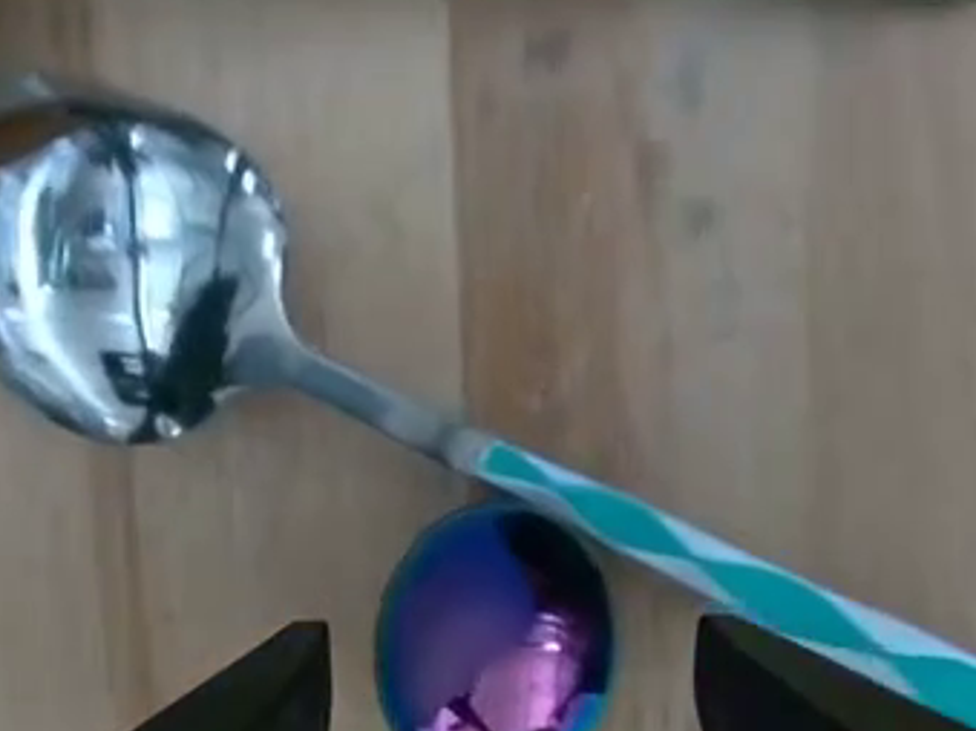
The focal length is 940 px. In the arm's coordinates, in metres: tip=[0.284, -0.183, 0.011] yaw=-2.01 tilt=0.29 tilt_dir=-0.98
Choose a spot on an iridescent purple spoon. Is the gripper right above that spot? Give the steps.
Iridescent purple spoon: pixel (488, 643)
Spot straight below the gripper: (497, 636)
Offset right in the picture: about -0.002 m
Offset up in the picture: about -0.001 m
Picture right, in the arm's axes = (cos(yaw), sin(yaw)) = (cos(-2.01), sin(-2.01)) = (-0.425, -0.905)
Picture up, in the arm's axes = (-sin(yaw), cos(yaw)) = (0.905, -0.425)
Move = offset right * picture right + offset up * picture up = -0.002 * (-0.425, -0.905) + (-0.001) * (0.905, -0.425) = (0.000, 0.002) m
Goal = tip + move = (0.284, -0.183) + (0.000, 0.002) = (0.284, -0.181) m
Distance to move = sqrt(0.000^2 + 0.002^2) = 0.002 m
Lined up (within 0.02 m)? 0.002 < 0.02, so yes
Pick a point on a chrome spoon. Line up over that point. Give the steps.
Chrome spoon: pixel (113, 269)
Spot straight below the gripper: (497, 636)
Offset right in the picture: about -0.045 m
Offset up in the picture: about 0.045 m
Picture right, in the arm's axes = (cos(yaw), sin(yaw)) = (cos(-2.01), sin(-2.01)) = (-0.425, -0.905)
Picture up, in the arm's axes = (-sin(yaw), cos(yaw)) = (0.905, -0.425)
Move = offset right * picture right + offset up * picture up = -0.045 * (-0.425, -0.905) + 0.045 * (0.905, -0.425) = (0.060, 0.022) m
Goal = tip + move = (0.284, -0.183) + (0.060, 0.022) = (0.344, -0.161) m
Distance to move = sqrt(0.060^2 + 0.022^2) = 0.064 m
Lined up before the move (within 0.02 m)? 0.064 >= 0.02, so no
